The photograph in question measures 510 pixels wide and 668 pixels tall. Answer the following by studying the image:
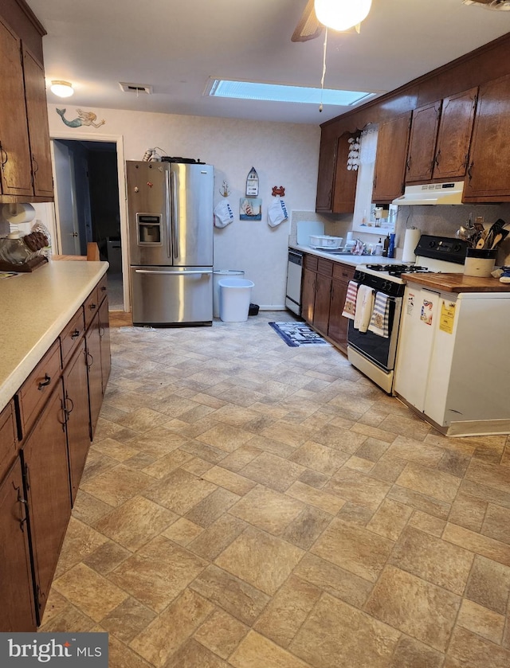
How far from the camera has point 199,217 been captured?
4.94 metres

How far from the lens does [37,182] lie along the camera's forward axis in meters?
2.84

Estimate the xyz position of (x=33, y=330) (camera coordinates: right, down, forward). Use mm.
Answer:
(-747, -11, 1506)

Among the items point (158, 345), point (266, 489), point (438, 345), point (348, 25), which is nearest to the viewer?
point (348, 25)

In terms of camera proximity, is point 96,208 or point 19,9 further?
point 96,208

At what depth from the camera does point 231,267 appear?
591cm

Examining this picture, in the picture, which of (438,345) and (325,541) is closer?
(325,541)

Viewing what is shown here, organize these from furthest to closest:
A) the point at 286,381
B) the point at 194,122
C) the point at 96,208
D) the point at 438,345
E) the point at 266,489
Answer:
1. the point at 96,208
2. the point at 194,122
3. the point at 286,381
4. the point at 438,345
5. the point at 266,489

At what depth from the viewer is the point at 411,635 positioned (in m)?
1.50

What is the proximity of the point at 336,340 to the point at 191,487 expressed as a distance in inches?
105

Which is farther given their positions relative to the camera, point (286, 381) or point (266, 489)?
point (286, 381)

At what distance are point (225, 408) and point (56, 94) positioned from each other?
3370mm

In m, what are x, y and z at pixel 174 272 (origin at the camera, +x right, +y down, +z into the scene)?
(-0.91, -0.69, 5.01)

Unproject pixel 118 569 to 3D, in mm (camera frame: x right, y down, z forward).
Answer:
(-527, 909, 1723)

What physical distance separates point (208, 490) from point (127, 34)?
2840 millimetres

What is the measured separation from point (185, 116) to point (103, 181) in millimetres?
4492

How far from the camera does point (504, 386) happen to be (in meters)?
2.82

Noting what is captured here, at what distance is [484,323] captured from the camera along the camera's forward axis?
2688 mm

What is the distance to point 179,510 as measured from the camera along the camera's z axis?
2078mm

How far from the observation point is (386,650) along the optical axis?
1.44 m

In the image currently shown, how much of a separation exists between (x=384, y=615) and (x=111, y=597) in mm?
968

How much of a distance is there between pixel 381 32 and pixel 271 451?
2.58 metres

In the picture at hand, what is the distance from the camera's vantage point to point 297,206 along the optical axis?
5895 millimetres
